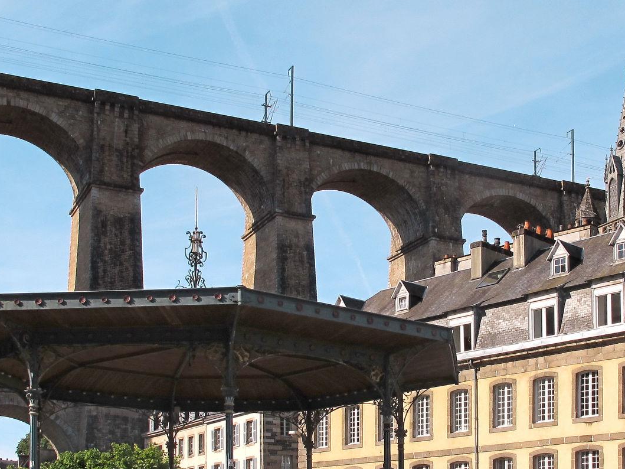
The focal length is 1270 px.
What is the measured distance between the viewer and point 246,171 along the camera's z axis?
5887 centimetres

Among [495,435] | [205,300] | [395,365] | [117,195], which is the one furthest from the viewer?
[117,195]

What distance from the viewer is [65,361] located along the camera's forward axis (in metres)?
20.1

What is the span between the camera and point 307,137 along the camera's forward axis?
59.7 meters

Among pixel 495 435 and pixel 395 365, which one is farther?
pixel 495 435

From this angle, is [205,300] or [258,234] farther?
[258,234]

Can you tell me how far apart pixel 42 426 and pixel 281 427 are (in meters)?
11.1

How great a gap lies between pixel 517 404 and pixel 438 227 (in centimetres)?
2403

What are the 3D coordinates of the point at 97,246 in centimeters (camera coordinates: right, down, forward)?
(-899, 51, 5433)

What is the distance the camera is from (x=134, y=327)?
16.9 metres

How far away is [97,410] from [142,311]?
38065 millimetres

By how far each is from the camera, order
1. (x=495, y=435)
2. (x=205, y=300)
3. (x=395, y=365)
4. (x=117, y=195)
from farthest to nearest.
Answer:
(x=117, y=195) > (x=495, y=435) > (x=395, y=365) > (x=205, y=300)

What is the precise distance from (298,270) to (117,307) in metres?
41.9

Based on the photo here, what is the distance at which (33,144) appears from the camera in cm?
5713

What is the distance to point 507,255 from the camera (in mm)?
45173

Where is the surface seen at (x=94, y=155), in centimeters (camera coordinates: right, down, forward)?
(-916, -329, 5489)

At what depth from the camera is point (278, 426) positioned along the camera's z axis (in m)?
54.8

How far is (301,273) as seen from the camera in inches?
2272

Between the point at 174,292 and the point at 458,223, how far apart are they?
48023mm

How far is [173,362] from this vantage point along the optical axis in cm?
2107

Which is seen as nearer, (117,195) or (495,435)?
(495,435)

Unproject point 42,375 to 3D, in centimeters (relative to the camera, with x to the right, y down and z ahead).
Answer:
(-361, 190, 1728)

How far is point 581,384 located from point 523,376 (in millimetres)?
2259
